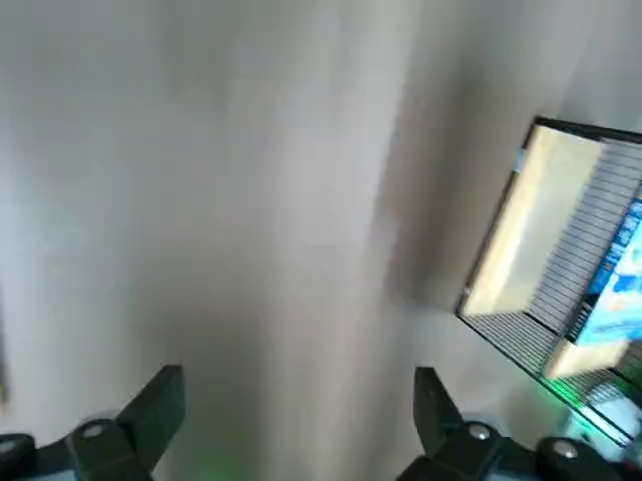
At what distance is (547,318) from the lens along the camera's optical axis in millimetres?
646

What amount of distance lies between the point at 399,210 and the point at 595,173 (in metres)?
0.34

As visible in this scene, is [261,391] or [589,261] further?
[589,261]

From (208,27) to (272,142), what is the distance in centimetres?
10.6

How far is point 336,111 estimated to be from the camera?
37.9cm

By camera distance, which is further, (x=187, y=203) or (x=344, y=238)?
(x=344, y=238)

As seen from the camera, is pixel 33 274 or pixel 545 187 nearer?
pixel 33 274

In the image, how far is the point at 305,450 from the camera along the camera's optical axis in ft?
1.92

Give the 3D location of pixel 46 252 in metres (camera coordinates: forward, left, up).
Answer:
(0.325, 0.233, -0.005)

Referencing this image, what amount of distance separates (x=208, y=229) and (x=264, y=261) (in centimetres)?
7.0

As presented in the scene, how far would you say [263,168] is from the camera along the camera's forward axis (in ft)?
1.23

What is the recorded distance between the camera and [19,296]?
331mm

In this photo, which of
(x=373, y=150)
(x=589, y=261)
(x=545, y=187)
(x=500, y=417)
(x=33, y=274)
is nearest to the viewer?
(x=33, y=274)

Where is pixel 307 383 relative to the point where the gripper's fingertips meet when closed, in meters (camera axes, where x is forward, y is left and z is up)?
(0.369, 0.012, -0.135)

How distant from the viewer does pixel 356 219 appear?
0.44 metres

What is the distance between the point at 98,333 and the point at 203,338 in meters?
0.10

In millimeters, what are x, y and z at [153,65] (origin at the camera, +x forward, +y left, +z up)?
(301, 132, 141)

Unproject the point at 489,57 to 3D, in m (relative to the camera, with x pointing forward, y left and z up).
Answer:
(0.425, -0.183, 0.208)

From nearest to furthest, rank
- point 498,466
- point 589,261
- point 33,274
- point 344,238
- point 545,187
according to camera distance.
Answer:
point 498,466
point 33,274
point 344,238
point 545,187
point 589,261

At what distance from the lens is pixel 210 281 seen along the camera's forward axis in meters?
0.40

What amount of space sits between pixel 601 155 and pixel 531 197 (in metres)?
0.14

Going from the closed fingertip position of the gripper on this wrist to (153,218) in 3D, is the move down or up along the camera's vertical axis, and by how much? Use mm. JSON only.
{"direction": "up", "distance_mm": 75}

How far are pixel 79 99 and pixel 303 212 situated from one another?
0.22m

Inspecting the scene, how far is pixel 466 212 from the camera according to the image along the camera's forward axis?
0.51 meters

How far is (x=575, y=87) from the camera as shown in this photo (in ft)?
1.63

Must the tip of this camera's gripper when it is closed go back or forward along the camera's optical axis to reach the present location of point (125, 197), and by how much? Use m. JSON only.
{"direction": "forward", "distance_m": 0.177}

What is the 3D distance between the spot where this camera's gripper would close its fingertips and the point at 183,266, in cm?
26.1
